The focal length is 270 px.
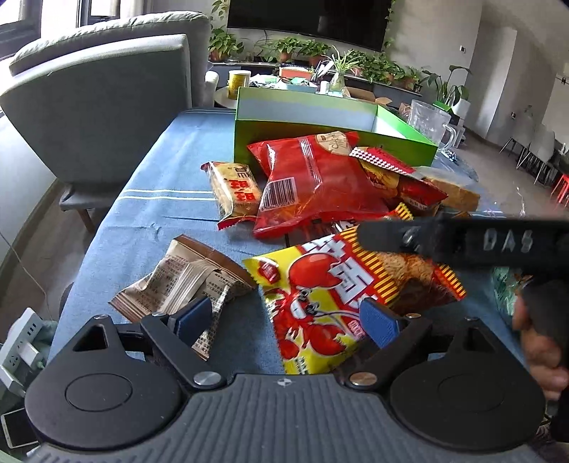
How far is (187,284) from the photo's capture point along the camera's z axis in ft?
0.518

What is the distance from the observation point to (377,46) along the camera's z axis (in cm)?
213.8

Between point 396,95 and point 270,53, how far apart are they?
1.356m

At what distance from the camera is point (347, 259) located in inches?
6.29

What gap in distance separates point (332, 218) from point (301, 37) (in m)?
2.613

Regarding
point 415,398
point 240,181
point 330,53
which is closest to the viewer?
point 415,398

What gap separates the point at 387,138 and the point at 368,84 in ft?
8.243

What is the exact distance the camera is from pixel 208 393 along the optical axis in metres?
0.053

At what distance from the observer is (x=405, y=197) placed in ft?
0.658

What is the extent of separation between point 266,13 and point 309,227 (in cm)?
256.9

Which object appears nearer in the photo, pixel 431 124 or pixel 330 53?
pixel 431 124

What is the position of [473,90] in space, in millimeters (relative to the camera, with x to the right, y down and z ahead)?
(2805, -2182, 2742)

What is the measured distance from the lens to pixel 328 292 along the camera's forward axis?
149mm

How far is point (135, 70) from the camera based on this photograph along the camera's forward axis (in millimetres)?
410

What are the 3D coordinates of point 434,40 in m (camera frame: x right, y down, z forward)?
(1.753, -2.303, 2.085)

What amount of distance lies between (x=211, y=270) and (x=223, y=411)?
4.78 inches

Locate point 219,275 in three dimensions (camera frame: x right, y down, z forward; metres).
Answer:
(-0.040, 0.023, 0.162)

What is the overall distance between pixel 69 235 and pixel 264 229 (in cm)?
102.6

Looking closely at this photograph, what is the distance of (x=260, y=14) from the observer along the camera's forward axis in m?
1.786

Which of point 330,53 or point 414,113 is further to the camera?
point 330,53

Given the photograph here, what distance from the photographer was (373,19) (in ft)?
6.269

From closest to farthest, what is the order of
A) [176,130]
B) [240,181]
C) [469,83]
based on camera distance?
[240,181], [176,130], [469,83]

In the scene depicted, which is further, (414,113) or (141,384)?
(414,113)
